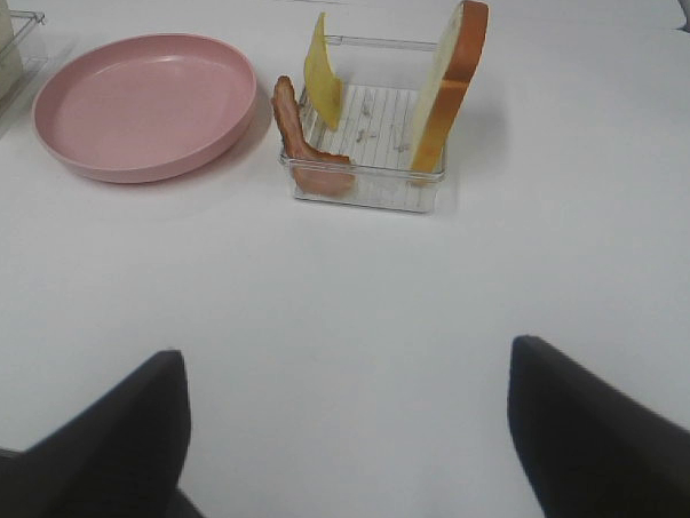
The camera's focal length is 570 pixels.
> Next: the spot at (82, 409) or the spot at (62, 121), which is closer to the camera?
the spot at (82, 409)
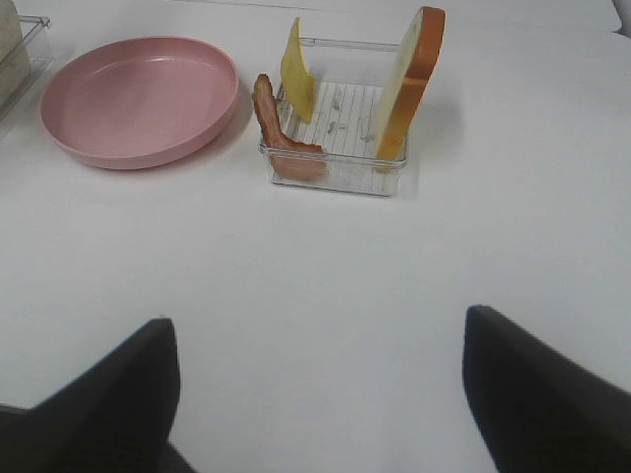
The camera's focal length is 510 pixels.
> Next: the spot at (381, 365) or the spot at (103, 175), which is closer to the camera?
the spot at (381, 365)
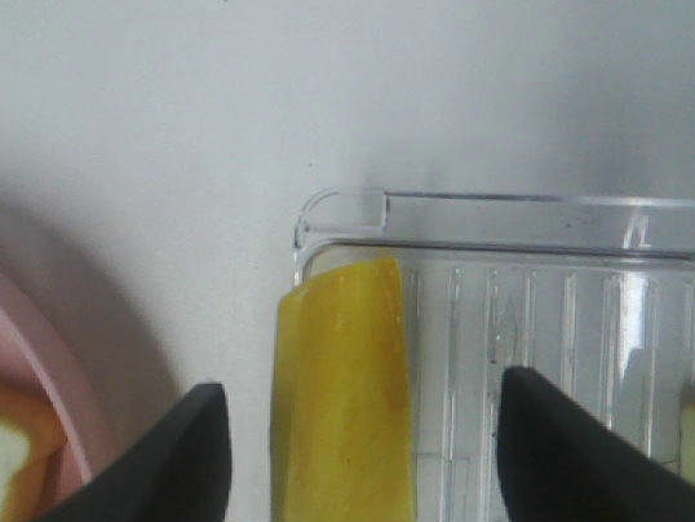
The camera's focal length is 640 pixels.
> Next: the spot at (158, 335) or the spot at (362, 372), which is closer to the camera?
the spot at (362, 372)
